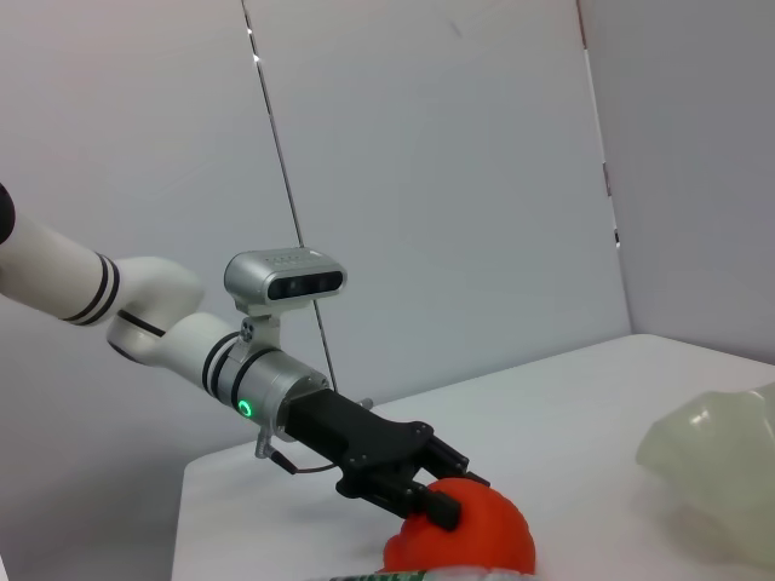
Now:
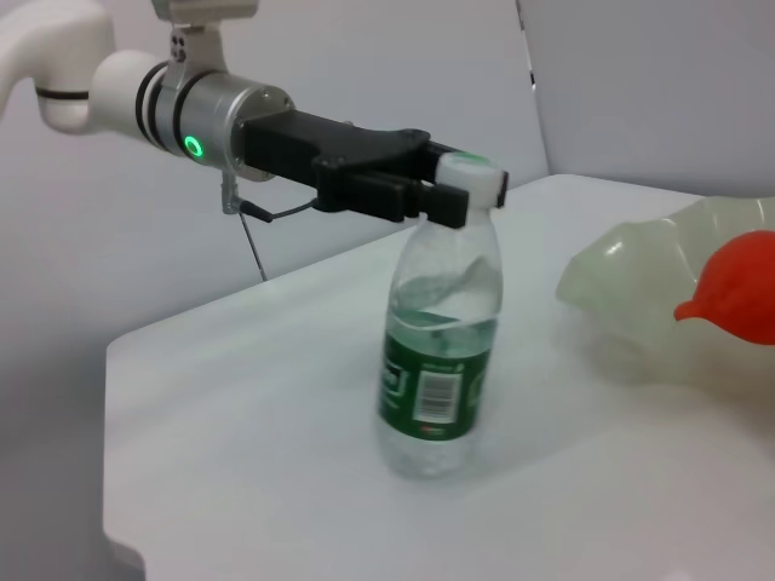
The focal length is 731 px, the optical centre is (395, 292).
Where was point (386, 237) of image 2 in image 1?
[464, 380]
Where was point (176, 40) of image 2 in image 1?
moved
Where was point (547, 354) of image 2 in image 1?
[625, 518]
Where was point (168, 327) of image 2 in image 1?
[247, 448]
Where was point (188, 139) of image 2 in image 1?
moved
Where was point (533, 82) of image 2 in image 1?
[617, 241]
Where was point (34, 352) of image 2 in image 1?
[119, 461]
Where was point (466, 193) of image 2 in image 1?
moved
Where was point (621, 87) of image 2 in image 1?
[707, 256]
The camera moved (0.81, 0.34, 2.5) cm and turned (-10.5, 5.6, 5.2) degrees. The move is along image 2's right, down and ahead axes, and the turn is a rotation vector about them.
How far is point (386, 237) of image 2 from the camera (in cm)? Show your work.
Match in image 1: (464, 380)
Lens distortion: small
Without the rotation = (464, 380) rotated by (10.5, -5.6, -5.2) degrees = (394, 242)
Shift in x = 394 - 386 = 8 px, too small to triangulate
Depth by eye: about 91.1 cm
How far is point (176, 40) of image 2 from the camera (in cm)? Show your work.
Match in image 1: it moved, so can't triangulate
Depth by eye: about 41.0 cm
